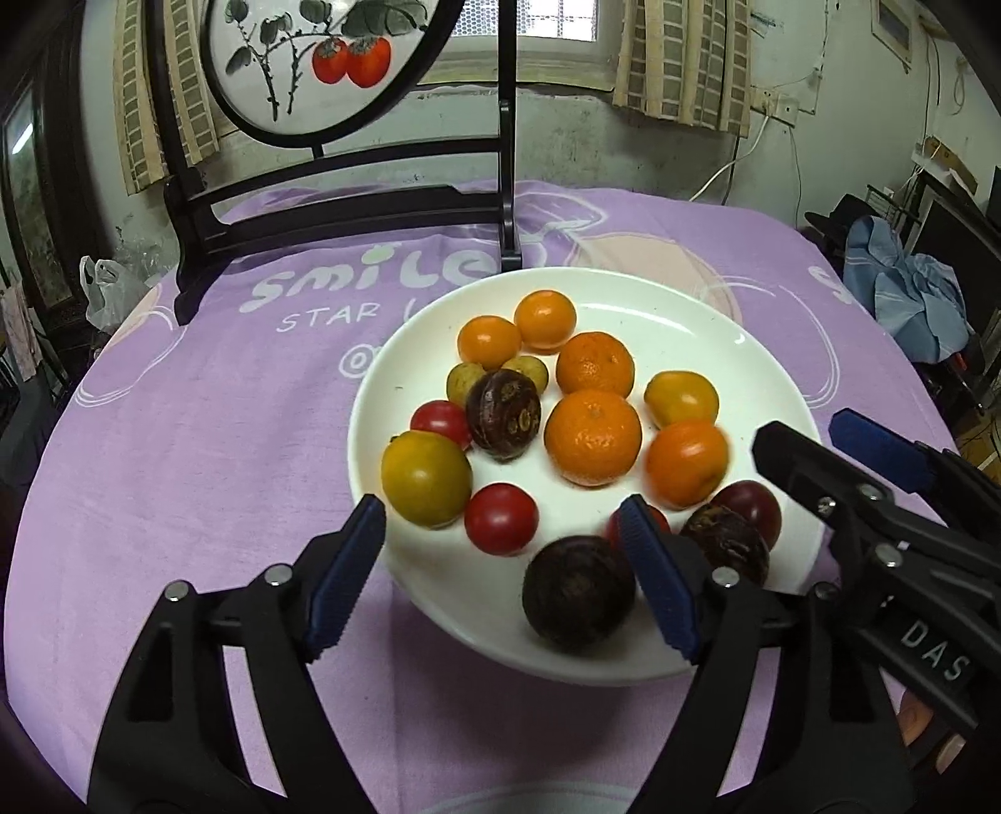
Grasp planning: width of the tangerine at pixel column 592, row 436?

roughly 4.5 centimetres

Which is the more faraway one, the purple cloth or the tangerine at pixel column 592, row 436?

the purple cloth

